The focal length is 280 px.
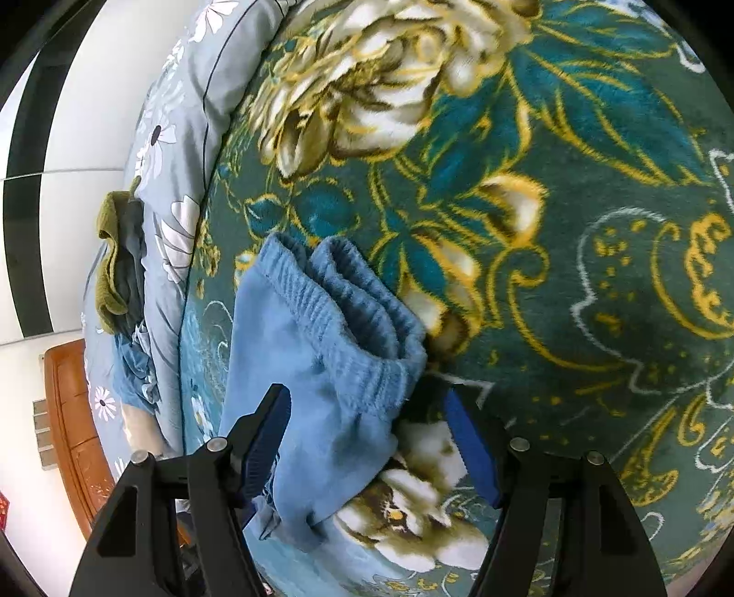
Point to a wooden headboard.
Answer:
[74,427]

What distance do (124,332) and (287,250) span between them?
470 mm

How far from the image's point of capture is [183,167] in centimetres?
23.0

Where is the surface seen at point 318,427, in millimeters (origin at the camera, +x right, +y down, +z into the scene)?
(-30, 70, 165)

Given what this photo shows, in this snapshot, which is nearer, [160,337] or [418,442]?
[418,442]

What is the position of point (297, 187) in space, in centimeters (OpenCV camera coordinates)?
(-4.7, -8.6, 17.4)

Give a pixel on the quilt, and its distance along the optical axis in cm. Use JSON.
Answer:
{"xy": [170, 152], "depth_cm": 22.6}

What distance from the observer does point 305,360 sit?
17.4 cm

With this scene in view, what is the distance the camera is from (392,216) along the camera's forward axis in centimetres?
13.5

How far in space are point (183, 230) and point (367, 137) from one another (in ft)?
0.850

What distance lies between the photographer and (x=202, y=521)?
0.043 metres

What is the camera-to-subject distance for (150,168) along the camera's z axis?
272 millimetres

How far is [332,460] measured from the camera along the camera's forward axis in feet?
0.533

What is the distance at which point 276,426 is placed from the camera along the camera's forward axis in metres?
0.097

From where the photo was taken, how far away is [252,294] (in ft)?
0.619

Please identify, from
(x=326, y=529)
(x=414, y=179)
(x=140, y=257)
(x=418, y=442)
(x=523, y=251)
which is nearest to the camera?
(x=523, y=251)

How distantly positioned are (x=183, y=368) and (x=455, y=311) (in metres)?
0.458

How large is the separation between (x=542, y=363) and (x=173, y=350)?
48.6 centimetres

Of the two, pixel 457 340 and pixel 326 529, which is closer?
pixel 457 340
